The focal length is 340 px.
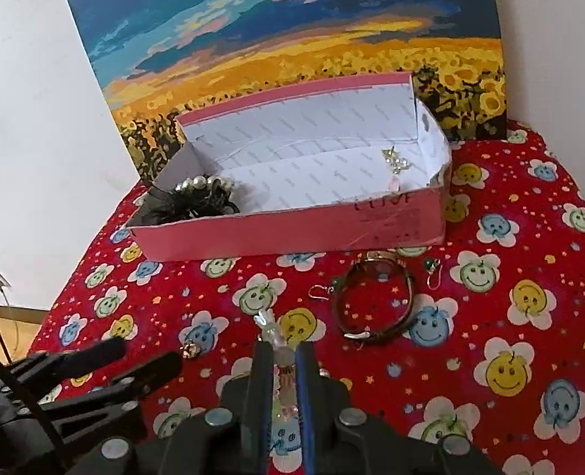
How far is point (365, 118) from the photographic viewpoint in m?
0.340

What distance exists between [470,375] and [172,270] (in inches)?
10.27

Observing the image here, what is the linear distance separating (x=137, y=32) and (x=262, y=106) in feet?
0.623

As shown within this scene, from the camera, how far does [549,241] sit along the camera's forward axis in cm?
20.5

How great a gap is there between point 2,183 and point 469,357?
951 mm

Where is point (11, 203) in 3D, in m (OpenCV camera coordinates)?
(-0.716, -0.106, 0.646)

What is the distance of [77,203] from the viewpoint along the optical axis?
60.1 centimetres

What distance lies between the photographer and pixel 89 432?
4.28 inches

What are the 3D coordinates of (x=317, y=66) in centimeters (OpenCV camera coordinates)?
(2.7, -18.3, 32.7)

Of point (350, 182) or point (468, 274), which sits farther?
point (350, 182)

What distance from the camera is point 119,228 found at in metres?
0.396

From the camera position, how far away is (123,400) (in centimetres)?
14.3

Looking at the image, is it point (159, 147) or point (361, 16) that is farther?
point (159, 147)

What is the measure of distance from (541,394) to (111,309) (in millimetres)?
346

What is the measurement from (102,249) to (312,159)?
0.905 ft

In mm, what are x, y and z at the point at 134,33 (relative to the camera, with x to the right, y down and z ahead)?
(-188, -254, 326)

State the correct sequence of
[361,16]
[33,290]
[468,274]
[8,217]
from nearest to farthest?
[468,274] → [361,16] → [8,217] → [33,290]

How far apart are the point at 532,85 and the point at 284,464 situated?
467mm

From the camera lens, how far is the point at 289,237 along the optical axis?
256mm

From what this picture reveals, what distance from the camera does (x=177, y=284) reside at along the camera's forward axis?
0.283 meters

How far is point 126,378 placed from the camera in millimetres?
159

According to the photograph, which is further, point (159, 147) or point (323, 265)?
point (159, 147)

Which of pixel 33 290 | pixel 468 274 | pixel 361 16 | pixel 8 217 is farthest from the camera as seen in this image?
pixel 33 290
